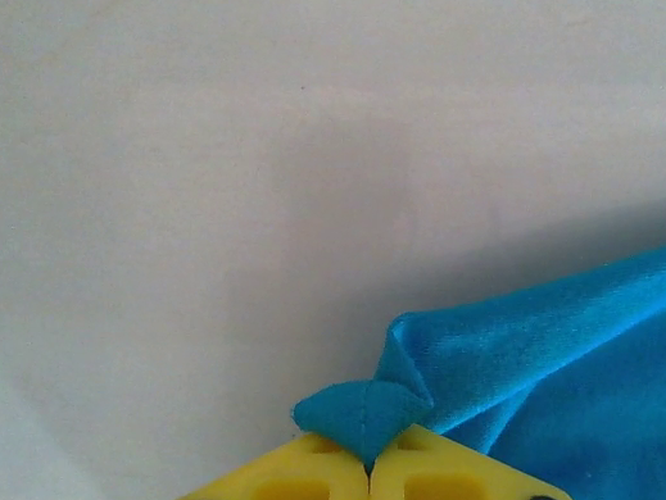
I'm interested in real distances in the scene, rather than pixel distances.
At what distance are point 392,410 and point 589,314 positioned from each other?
0.048 meters

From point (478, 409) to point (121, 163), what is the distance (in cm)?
9.1

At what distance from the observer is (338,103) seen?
105mm

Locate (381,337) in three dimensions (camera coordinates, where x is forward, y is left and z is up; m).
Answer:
(0.113, -0.011, -0.020)

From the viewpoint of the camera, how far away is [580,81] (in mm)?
104

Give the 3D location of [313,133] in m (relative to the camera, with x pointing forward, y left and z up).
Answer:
(0.106, 0.004, 0.024)

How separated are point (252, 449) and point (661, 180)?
11.1 cm

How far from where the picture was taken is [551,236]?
110 millimetres

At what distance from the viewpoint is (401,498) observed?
0.064m

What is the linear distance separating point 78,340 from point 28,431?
2.5cm

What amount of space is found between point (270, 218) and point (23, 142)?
0.171 feet

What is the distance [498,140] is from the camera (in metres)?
0.106

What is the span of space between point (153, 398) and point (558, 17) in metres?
0.121

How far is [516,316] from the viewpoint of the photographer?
0.333ft

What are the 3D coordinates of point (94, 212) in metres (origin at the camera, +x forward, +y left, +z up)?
(0.109, 0.050, 0.008)

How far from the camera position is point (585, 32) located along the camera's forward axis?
10.3 cm

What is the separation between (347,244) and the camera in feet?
0.361

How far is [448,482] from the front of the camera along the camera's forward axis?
0.229ft
